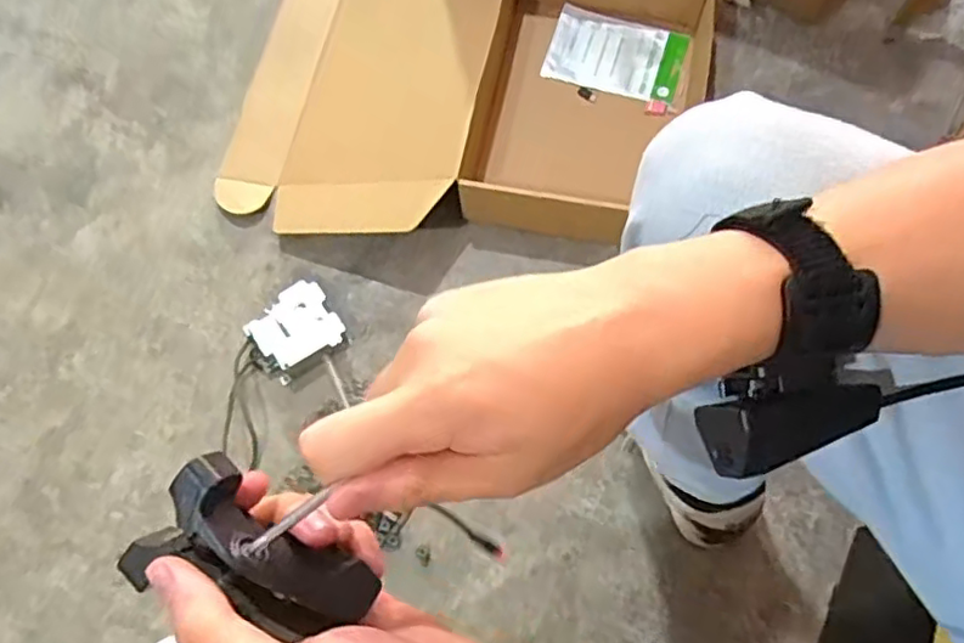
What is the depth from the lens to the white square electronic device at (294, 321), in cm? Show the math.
Edges: (261, 359), (336, 313)
Physical span across the line of sight ≈ 10.6 cm
Span in pixels = √((336 - 261)² + (359 - 313)²) = 88 px
Focal length ≈ 730 px
Depth = focal length × physical span / span in pixels = 730 × 10.6 / 88 = 87.9 cm
